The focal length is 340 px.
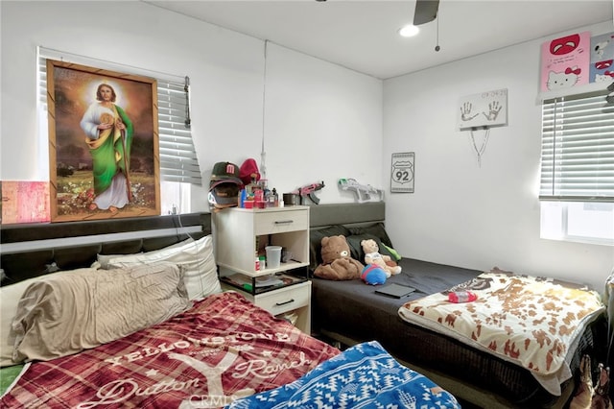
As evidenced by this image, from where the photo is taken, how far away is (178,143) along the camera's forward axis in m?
2.41

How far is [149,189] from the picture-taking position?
89.0 inches

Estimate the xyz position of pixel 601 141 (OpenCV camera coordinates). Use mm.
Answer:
(2208, -472, 2580)

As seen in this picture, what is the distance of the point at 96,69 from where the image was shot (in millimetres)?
2043

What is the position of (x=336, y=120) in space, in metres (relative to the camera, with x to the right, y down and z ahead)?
(0.30, -0.85, 3.47)

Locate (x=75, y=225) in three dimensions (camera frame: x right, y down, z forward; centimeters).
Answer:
(-132, 12, 196)

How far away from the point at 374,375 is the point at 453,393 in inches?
40.5

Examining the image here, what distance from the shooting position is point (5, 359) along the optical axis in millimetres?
1430

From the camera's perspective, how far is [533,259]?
2.90 metres

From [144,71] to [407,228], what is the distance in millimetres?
2866

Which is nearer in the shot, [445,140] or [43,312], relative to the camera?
[43,312]

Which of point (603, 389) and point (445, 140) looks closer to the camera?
point (603, 389)

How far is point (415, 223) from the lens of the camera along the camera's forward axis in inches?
145

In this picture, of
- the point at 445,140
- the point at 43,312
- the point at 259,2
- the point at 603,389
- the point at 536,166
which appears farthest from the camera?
the point at 445,140

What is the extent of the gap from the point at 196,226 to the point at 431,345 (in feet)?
5.69

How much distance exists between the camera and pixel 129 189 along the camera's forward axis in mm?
2180

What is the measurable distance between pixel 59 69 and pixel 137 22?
1.90 ft

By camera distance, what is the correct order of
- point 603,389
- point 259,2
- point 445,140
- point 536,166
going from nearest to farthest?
1. point 603,389
2. point 259,2
3. point 536,166
4. point 445,140

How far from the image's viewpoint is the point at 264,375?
1.36m

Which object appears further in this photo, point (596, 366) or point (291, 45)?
point (291, 45)

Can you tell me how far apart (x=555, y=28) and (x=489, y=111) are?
74cm

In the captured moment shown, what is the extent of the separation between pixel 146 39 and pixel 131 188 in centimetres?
98

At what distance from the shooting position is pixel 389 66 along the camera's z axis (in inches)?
138
